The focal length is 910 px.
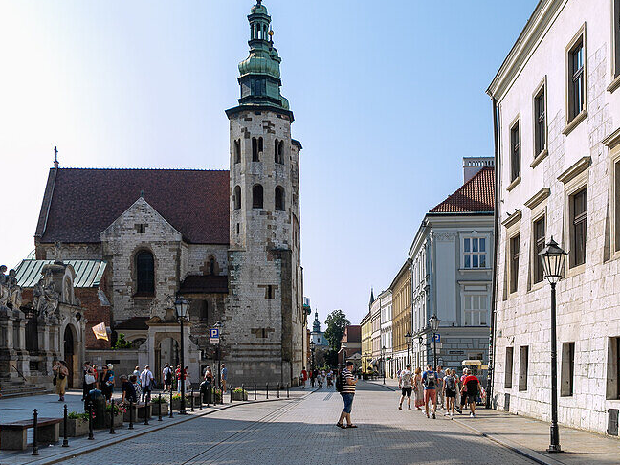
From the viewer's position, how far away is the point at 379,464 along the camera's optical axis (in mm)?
14750

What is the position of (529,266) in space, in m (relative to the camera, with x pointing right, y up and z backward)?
(6.70, -1.04, -27.26)

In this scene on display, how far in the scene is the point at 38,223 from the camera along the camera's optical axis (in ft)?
237

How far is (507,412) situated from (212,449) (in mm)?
14326

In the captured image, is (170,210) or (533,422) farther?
(170,210)

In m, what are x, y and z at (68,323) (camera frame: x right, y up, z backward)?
(-12.65, -4.79, -49.10)

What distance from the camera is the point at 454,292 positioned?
52.8 metres

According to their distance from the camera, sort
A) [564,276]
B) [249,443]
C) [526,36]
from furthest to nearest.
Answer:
1. [526,36]
2. [564,276]
3. [249,443]

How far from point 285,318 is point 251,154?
12269mm

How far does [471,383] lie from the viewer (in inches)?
1099

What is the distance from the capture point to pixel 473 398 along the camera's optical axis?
27462 mm

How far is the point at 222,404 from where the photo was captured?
1519 inches

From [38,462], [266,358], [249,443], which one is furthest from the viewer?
[266,358]

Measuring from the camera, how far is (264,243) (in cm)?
6674

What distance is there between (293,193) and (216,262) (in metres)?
7.87

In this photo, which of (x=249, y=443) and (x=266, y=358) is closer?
(x=249, y=443)

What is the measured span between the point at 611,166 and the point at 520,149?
1005cm

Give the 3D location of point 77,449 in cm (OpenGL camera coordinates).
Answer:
(-430, -403, -1745)

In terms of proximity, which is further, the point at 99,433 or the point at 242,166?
the point at 242,166

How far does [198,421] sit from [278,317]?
38.6 m

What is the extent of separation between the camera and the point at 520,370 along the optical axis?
92.8 feet

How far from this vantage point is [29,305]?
45.1 metres

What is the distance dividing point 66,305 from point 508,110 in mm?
27055
